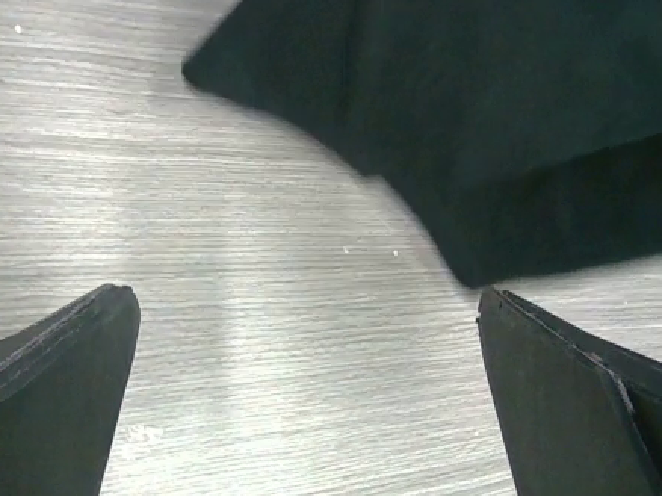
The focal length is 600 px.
Which sits in front relative to the camera, the spot at (5, 378) or the spot at (209, 52)? Tell me briefly. Looks like the spot at (5, 378).
Guess how far the spot at (53, 345) is from the lens. Tell me briefly. Depth: 0.10 m.
Please estimate how far the spot at (162, 443) lies from the spot at (588, 451). Tell me briefly. Approximately 0.24 m.
The spot at (588, 451): less than 0.05 m from camera? Reply YES or NO. NO
I'd like the distance from the camera to the spot at (162, 443). Answer in a sentence. I'd say 0.29 m.
Distance, the spot at (209, 52) to the spot at (53, 345)? Tell me briefly. About 0.25 m.
